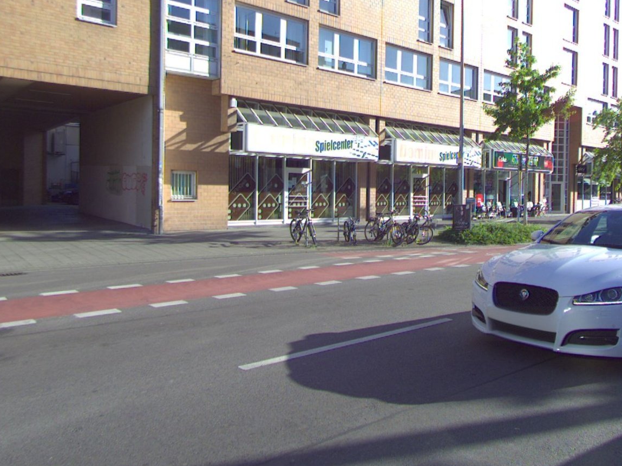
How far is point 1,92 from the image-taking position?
1799 centimetres

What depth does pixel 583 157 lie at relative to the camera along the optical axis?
119 ft

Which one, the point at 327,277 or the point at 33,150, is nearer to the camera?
the point at 327,277

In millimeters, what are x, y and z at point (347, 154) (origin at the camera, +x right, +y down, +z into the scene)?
(1483, -3115, 21849)

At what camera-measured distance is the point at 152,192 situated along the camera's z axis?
1756 centimetres

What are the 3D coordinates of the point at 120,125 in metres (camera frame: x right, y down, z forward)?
(-6.96, -3.79, 19.65)

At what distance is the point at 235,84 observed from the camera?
19.0 m

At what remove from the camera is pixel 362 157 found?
2249cm

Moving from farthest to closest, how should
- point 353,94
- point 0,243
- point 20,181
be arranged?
1. point 20,181
2. point 353,94
3. point 0,243

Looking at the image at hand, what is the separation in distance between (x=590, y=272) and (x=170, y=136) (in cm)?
1576

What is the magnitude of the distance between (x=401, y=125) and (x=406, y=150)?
4.74 meters

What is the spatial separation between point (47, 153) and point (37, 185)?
6327 mm

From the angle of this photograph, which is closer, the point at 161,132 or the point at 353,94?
the point at 161,132

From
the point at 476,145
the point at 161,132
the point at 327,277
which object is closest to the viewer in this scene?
the point at 327,277

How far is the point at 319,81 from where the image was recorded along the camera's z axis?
69.7ft

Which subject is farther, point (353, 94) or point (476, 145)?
point (476, 145)

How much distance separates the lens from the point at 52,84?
16407 millimetres

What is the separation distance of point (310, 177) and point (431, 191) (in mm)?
8060

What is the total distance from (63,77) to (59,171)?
2344 centimetres

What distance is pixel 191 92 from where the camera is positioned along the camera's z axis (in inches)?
735

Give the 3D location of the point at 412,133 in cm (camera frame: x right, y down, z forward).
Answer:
(503, -472, 2617)

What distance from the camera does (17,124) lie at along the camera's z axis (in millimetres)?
28337

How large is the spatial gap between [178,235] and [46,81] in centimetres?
584
